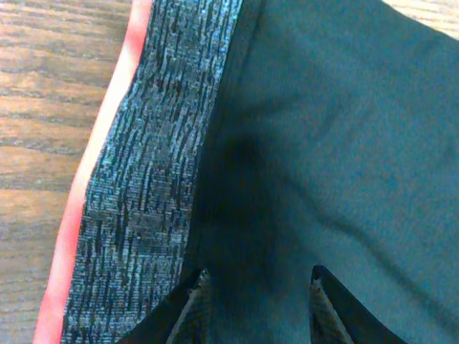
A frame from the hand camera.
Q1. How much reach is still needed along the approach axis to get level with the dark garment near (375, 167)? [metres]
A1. 0.079

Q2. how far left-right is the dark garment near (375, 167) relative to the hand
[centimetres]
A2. right 6.6

